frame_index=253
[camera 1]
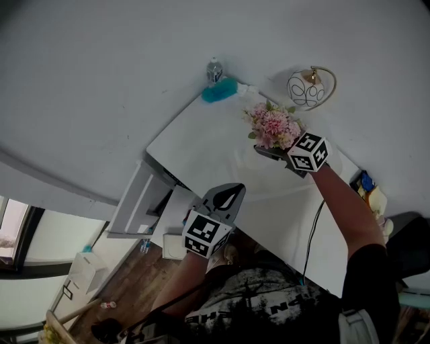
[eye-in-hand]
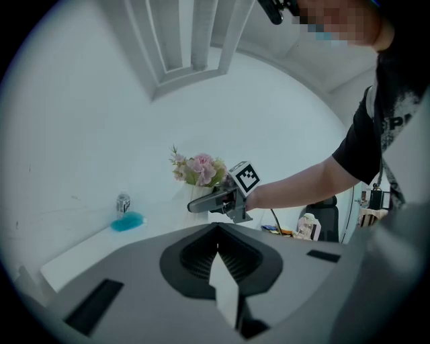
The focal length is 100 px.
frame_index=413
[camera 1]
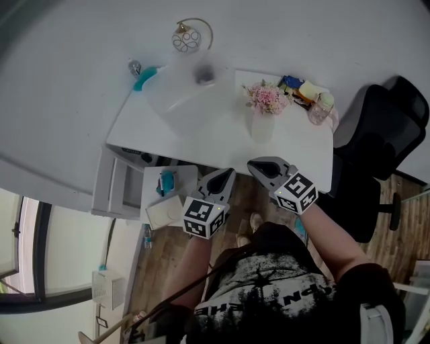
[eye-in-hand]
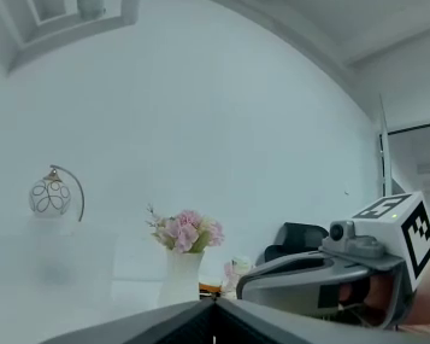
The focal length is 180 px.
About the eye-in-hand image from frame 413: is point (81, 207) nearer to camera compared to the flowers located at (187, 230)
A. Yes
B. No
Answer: B.
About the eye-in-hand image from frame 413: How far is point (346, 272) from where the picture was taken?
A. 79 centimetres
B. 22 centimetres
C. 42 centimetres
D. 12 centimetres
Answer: D.
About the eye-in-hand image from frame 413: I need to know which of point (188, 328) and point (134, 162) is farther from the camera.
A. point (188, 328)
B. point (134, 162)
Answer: B.
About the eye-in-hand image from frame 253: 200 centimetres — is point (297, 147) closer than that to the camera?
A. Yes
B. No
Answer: A.
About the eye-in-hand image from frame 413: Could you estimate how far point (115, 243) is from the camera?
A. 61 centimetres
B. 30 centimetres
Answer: A.
